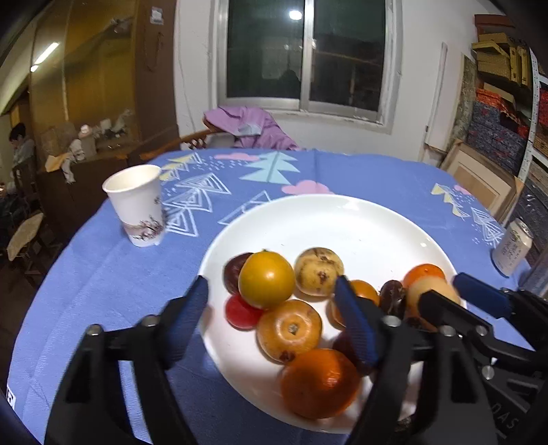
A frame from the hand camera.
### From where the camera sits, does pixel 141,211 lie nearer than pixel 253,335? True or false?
false

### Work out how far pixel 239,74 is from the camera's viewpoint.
The camera is 111.0 cm from pixel 239,74.

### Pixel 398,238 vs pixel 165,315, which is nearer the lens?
Should be pixel 165,315.

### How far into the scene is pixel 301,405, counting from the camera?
Maybe 8.0 cm.

